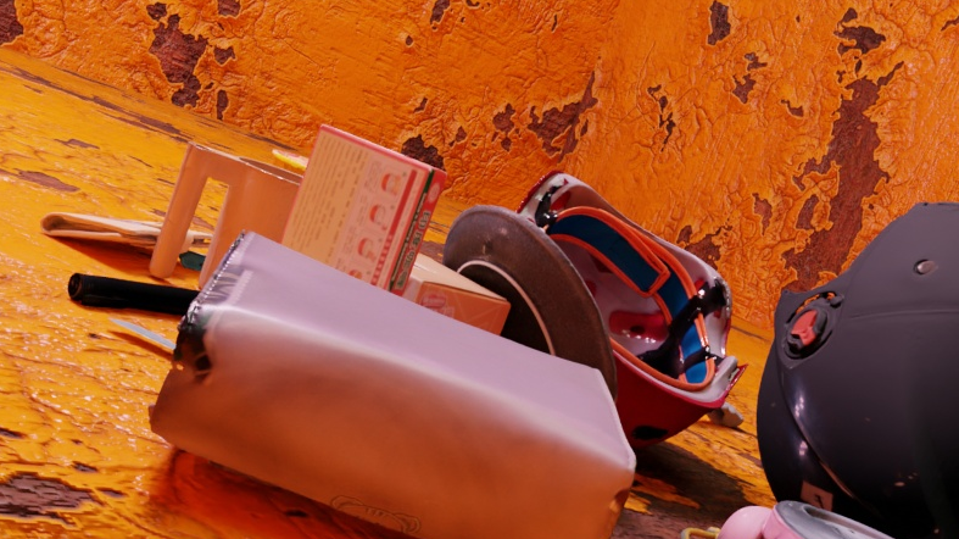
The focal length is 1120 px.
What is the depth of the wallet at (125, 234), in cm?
86.7
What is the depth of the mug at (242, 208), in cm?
85.2
